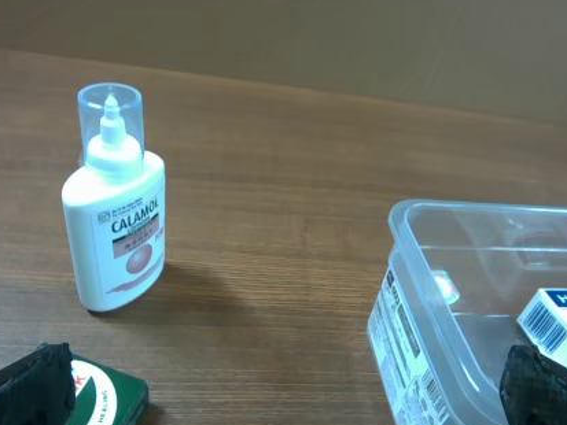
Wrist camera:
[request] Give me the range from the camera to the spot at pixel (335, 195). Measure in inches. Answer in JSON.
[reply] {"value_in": 16.5}
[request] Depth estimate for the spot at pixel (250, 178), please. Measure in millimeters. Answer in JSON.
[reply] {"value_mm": 419}
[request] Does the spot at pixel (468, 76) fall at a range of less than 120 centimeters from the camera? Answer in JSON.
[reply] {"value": true}
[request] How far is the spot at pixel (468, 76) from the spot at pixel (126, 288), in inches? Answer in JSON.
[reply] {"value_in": 20.5}
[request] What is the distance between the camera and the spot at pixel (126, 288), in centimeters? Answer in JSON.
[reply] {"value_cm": 27.8}
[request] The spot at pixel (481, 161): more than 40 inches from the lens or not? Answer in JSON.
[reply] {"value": false}
